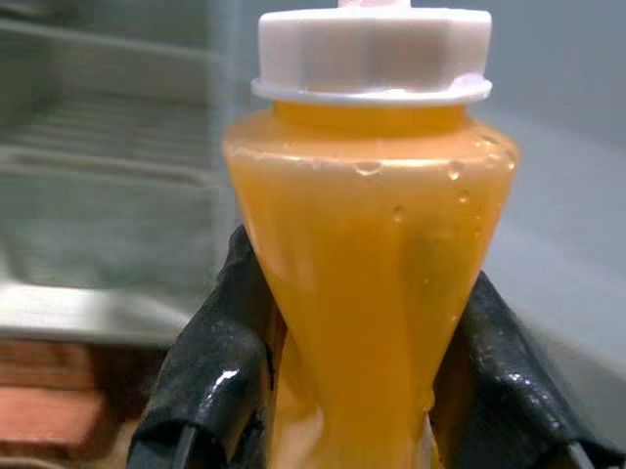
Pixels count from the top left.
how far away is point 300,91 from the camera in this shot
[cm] 6.0
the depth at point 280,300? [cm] 6.3
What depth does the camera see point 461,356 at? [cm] 6.0
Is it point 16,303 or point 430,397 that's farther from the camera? point 16,303
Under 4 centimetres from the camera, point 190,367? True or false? false
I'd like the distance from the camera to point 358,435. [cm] 6.9
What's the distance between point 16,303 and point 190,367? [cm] 74.0
